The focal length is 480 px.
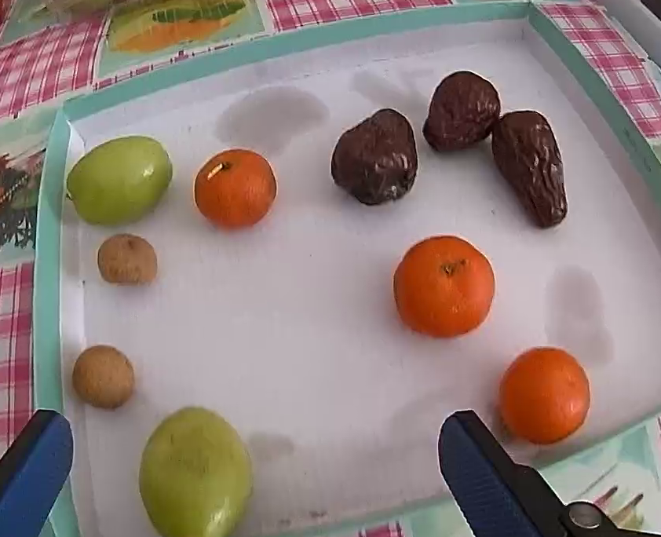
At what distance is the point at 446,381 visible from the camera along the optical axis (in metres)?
0.181

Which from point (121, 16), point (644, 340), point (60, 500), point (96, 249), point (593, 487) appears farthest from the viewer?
point (121, 16)

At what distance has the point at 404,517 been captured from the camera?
0.523 ft

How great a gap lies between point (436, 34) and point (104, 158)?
0.642ft

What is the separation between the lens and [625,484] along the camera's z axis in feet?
0.522

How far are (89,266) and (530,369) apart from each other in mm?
196

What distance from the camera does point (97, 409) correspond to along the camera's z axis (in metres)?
0.178

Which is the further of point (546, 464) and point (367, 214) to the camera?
point (367, 214)

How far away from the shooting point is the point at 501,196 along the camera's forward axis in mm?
217

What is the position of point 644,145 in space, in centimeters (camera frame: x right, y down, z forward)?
(15.9, -6.1, 19.9)

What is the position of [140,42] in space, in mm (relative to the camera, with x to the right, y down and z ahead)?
(-123, -155, 283)

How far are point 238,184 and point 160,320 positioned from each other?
6.7 cm

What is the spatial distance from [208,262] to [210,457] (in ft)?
0.308

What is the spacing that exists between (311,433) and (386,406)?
0.099 ft

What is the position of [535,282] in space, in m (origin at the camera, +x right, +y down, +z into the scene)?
(0.090, 0.005, 0.198)

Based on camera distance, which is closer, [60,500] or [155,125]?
[60,500]

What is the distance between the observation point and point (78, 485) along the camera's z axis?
0.509 ft

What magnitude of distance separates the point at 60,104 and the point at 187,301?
177mm

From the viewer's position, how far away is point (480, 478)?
90 mm

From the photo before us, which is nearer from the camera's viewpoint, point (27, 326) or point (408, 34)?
point (27, 326)

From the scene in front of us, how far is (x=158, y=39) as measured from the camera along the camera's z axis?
0.283m

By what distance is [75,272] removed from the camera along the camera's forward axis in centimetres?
20.4

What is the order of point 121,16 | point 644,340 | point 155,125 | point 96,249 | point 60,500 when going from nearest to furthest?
point 60,500 < point 644,340 < point 96,249 < point 155,125 < point 121,16
